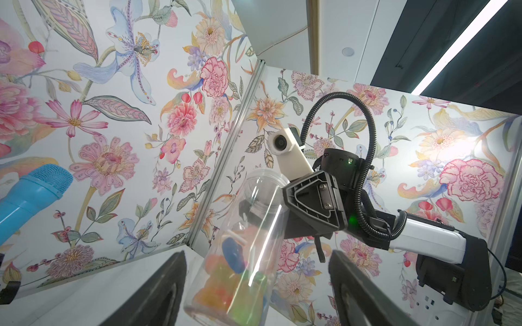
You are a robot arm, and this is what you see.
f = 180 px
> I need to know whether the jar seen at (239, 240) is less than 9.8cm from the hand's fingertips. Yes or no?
yes
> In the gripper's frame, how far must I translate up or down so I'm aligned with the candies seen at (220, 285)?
down: 3.7cm
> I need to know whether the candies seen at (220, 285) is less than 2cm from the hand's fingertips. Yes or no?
no
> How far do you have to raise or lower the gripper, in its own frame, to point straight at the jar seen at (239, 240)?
down: 2.8cm
